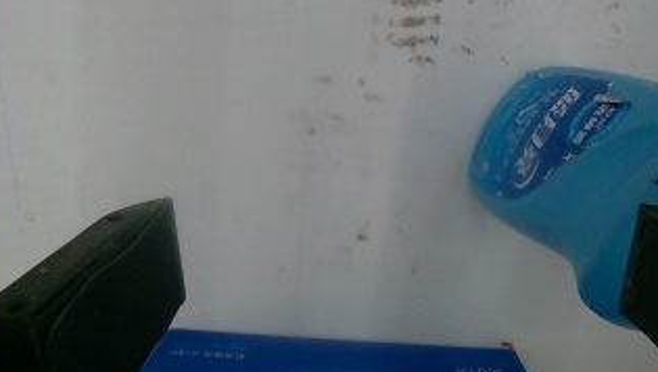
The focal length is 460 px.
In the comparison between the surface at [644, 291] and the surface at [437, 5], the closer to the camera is the surface at [644, 291].
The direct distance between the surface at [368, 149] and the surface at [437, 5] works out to 9.3 centimetres.
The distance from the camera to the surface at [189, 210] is 29.5 centimetres.
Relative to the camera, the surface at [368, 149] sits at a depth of 28.1 centimetres.
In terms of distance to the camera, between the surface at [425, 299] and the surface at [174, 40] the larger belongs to the surface at [425, 299].
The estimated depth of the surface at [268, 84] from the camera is 27.1 centimetres.
